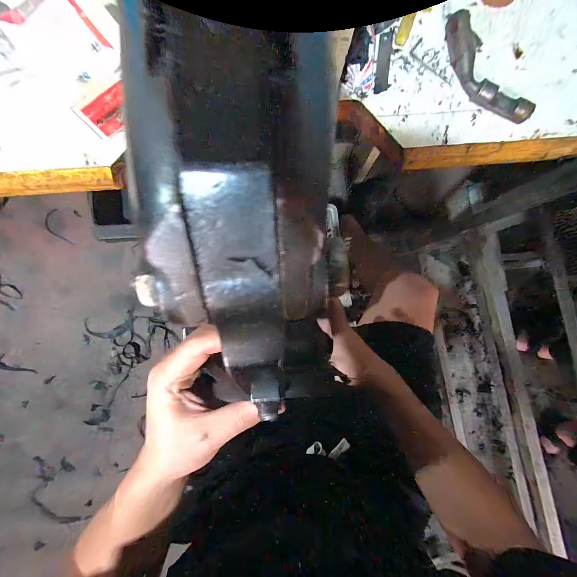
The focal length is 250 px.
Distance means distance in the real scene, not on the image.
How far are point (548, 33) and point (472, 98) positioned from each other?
0.512 feet

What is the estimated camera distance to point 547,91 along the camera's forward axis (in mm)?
349

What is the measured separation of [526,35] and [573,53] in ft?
0.23

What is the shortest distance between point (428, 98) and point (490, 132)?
3.78 inches

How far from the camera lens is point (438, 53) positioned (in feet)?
1.14

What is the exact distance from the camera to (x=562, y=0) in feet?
1.19

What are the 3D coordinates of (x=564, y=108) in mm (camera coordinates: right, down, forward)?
(379, -248, 351)

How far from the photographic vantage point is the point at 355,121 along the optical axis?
35.0 cm

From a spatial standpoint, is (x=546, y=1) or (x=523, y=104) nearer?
(x=523, y=104)

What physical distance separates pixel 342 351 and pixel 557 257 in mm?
346

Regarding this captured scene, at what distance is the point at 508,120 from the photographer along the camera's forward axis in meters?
0.34

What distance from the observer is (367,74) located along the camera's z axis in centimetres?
32.2

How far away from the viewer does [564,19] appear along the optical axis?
0.36 m

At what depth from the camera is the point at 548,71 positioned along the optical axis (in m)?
0.35

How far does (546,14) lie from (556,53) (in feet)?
0.19

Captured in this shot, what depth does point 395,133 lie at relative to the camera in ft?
1.12

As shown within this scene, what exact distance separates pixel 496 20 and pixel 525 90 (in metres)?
0.11

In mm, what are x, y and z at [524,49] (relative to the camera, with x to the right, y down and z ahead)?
(329, -334, 356)

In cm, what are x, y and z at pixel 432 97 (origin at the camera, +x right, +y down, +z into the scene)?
(19.5, -25.8, 34.4)
